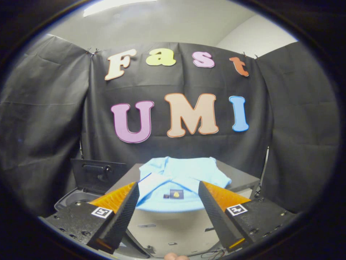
> Taking depth into account, what's the distance between the folded light-blue shirt at (182, 180) and the grey table at (243, 178)?
Approximately 17.7 centimeters
> how far away is the grey table at (243, 178) from the camera in this shot
Approximately 25.7 centimeters
> I need to know which is nearer the camera, the surface at (147, 99) or the folded light-blue shirt at (182, 180).
The folded light-blue shirt at (182, 180)
> From the surface at (220, 113), how far is the surface at (178, 87)?
Approximately 33.7 centimeters
> What distance is the surface at (196, 213) from the camera at?
Approximately 19.7 centimeters
> Please report the distance between the lens and the surface at (178, 87).
Approximately 72.7 centimeters
